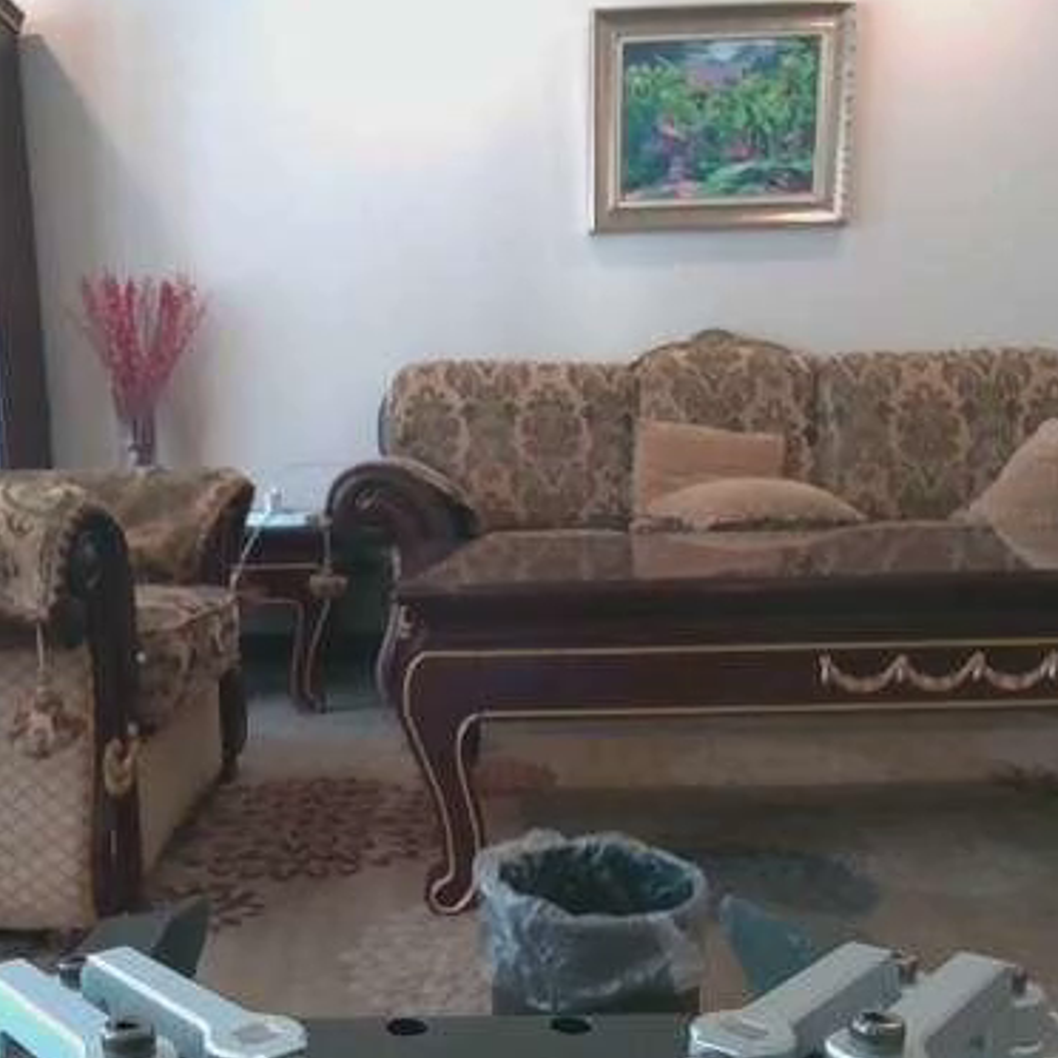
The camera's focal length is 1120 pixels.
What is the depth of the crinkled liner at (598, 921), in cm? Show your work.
True size ≈ 21.7 cm
Edge pixels: (482, 921), (703, 921)
Size in the image = 703 - 482 = 221 px
Depth = focal length * true size / size in the image = 1120 * 21.7 / 221 = 110.0 cm
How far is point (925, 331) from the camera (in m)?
3.600
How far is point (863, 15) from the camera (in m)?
3.441
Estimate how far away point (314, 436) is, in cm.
375.9
